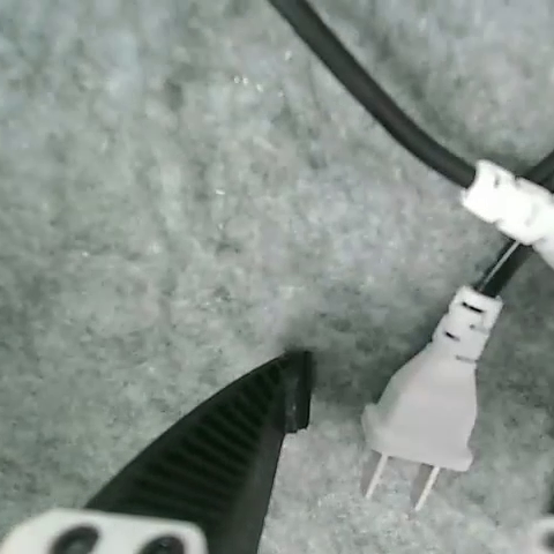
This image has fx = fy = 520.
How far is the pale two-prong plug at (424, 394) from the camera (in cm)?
11.1
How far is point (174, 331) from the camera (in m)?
0.114
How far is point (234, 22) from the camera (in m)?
0.087
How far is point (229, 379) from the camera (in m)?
0.119
